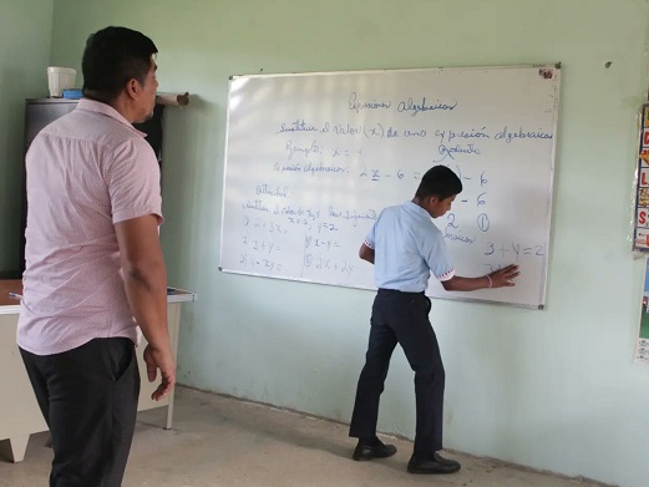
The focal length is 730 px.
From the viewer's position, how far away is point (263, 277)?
14.4 ft

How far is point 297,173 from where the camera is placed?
4263 mm

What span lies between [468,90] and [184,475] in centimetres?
230

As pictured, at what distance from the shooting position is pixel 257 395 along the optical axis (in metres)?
4.44

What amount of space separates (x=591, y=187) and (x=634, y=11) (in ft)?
2.64

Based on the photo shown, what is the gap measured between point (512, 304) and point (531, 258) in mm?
245

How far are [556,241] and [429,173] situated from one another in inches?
27.6

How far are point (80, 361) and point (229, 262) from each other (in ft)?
9.56

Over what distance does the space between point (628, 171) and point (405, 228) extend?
1040mm

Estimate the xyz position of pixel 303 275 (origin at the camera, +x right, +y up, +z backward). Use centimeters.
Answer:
(-12, -19, -424)

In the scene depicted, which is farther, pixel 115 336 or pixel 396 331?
pixel 396 331

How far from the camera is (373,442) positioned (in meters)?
3.64

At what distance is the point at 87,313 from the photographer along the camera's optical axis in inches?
64.4

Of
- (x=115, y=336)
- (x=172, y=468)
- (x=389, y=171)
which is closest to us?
(x=115, y=336)

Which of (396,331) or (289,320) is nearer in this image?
(396,331)

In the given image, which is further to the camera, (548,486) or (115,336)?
(548,486)

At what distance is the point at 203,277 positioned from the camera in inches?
184

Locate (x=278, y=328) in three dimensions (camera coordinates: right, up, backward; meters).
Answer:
(-0.28, -0.50, -4.37)

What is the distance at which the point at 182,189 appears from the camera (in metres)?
4.75

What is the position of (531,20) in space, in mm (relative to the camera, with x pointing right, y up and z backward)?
(1000, 1079, -3574)

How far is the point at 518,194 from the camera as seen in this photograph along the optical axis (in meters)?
3.59

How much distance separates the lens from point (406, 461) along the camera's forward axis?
144 inches

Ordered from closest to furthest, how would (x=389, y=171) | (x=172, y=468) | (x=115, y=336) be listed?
(x=115, y=336) < (x=172, y=468) < (x=389, y=171)
